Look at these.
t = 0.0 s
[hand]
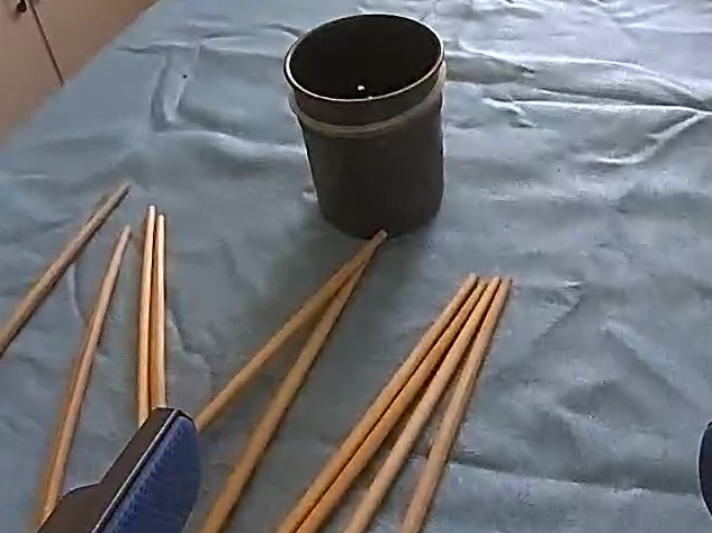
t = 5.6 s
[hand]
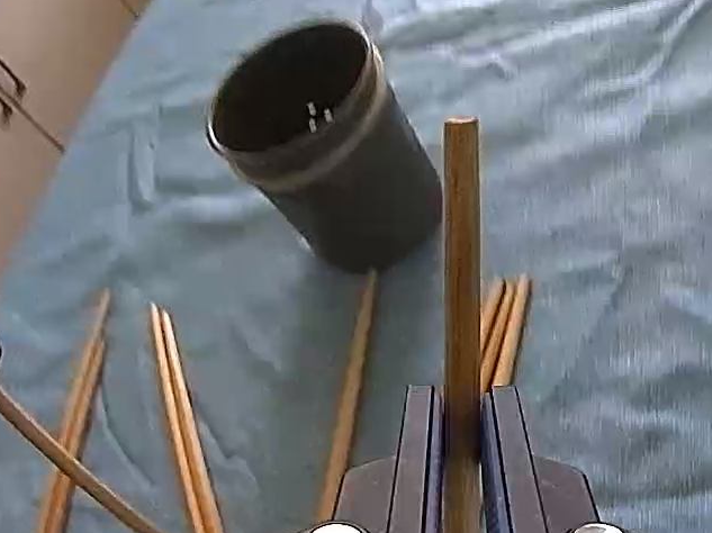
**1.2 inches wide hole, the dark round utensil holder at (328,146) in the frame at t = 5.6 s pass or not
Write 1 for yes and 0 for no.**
0

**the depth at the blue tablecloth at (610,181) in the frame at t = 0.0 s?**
16.3 inches

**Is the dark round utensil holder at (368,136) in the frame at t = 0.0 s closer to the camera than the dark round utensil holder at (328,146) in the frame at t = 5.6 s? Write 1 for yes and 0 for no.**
0

